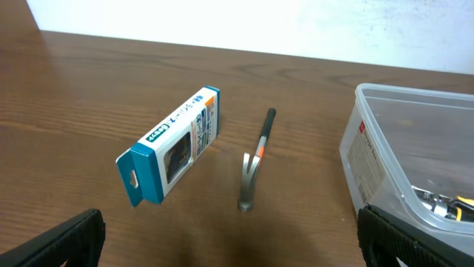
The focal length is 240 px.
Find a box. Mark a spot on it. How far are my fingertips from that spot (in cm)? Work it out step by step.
Where the fingertips would meet: pixel (236, 219), depth: about 9.5 cm
Box: pixel (153, 164), depth: about 22.4 cm
Ahead = object depth - fingertip depth = 22.4 - 9.5 = 12.9 cm
Right of the fingertips: about -7.8 cm
Down from the fingertips: about -0.6 cm
Total distance = sqrt(ahead^2 + right^2 + down^2) = sqrt(12.9^2 + (-7.8)^2 + (-0.6)^2) = 15.1 cm
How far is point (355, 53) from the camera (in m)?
0.570
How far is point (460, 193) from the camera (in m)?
0.300
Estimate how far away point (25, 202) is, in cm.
25.4
